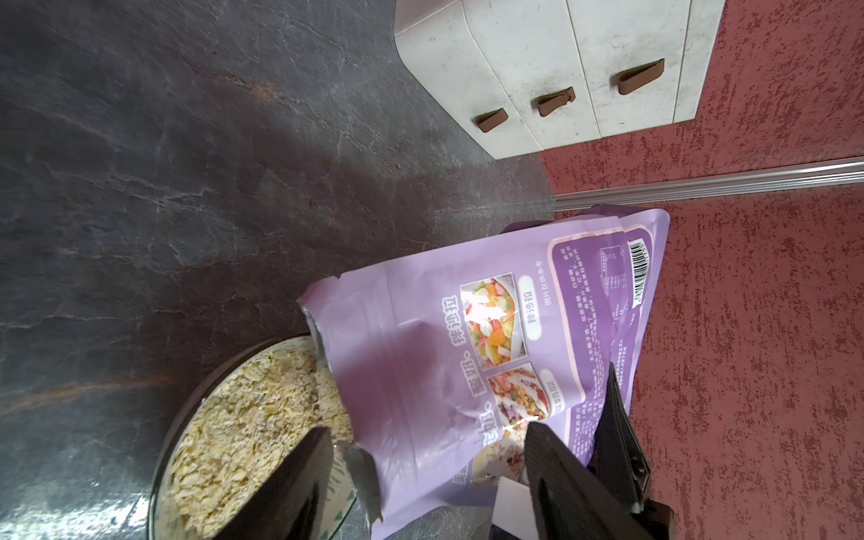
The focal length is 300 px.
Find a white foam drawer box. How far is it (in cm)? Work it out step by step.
Pixel: (544, 74)
Opposite edges: (417, 79), (704, 79)
Size in the image = 704 - 417 = 287 px
Physical size ≈ 28.1 cm
Depth = focal length × physical size / size in the image = 300 × 28.1 / 287 = 29.4 cm
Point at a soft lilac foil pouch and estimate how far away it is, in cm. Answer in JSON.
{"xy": [442, 379], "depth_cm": 13.1}
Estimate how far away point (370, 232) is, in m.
0.275
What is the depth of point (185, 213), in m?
0.164
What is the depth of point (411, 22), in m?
0.285
